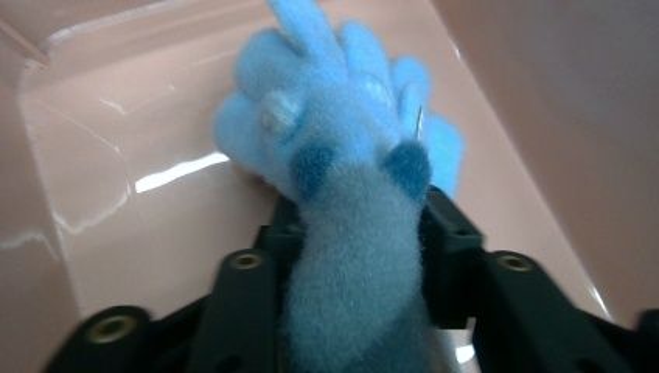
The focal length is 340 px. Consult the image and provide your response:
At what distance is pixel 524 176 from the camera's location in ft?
0.485

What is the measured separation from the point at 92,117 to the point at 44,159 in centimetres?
2.3

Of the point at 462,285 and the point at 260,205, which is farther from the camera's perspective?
the point at 260,205

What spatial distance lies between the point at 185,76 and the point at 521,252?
158 mm

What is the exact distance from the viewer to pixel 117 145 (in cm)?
12.9

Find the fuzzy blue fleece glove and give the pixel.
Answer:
(342, 146)

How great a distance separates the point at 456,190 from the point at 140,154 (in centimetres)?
12.5

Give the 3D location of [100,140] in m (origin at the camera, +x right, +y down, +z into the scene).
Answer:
(-0.088, -0.018, 0.129)

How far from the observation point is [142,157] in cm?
12.9

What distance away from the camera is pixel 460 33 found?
157 mm

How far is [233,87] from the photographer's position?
0.140 meters

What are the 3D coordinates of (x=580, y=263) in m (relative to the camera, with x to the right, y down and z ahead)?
(0.106, 0.032, 0.141)

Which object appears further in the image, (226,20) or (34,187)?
(226,20)

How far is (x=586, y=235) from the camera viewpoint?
139 mm

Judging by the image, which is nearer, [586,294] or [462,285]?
[462,285]

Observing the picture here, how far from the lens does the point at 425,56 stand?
155 millimetres

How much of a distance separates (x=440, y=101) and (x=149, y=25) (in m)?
0.129

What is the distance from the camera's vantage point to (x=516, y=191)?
0.146 meters
